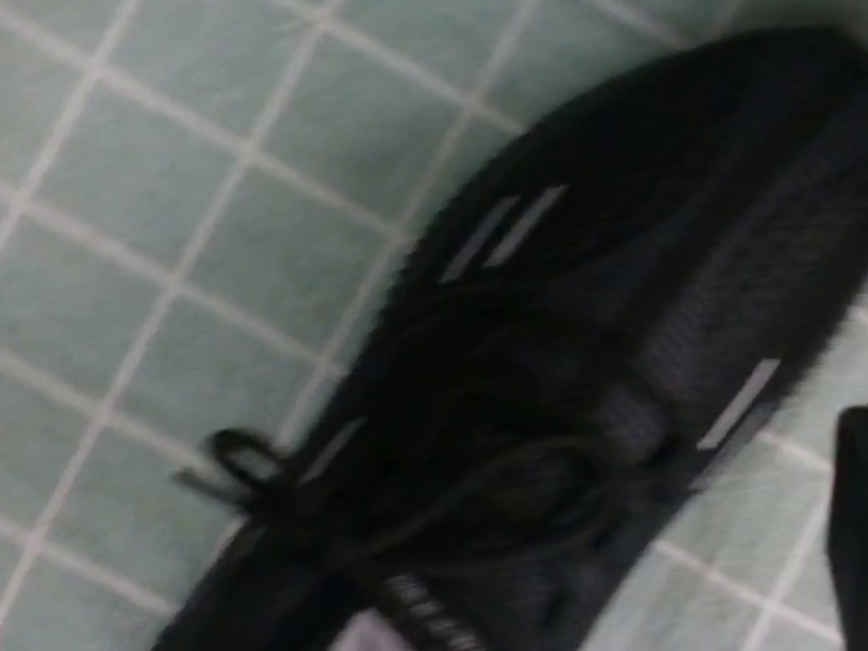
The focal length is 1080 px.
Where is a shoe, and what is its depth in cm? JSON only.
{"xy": [630, 281], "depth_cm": 24.7}
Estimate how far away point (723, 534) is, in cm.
28.4
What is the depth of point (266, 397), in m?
0.283
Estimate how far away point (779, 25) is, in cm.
27.5
